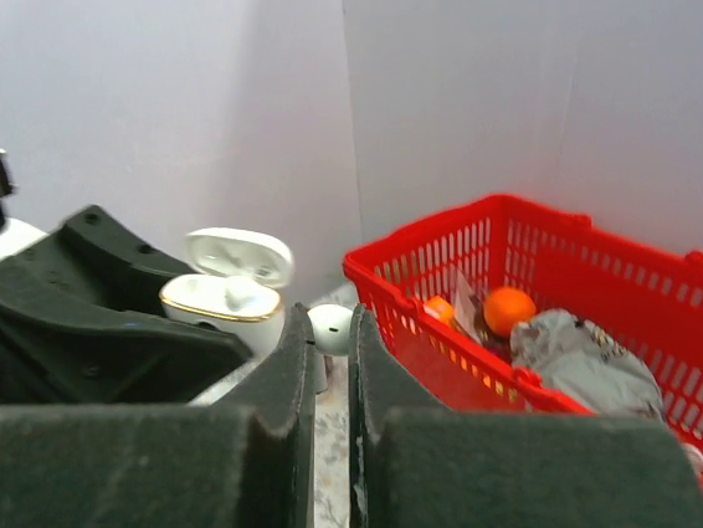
Estimate how far from the lens the spot at pixel column 534, row 59 is.
a: 35.8 centimetres b: 65.8 centimetres
b
Tell me how far into the scene the spot at pixel column 614, row 400 sits, measured from the camera.
a: 15.9 centimetres b: 96.5 centimetres c: 29.0 centimetres d: 52.9 centimetres
d
Determine the distance from the spot at pixel column 534, row 59 to the spot at pixel column 555, row 209.
a: 65.8 centimetres b: 37.5 centimetres c: 21.4 centimetres d: 12.2 centimetres
c
What depth would a depth sensor at the camera report for the spot at pixel column 599, row 266?
a: 27.7 centimetres b: 42.9 centimetres c: 66.5 centimetres
c
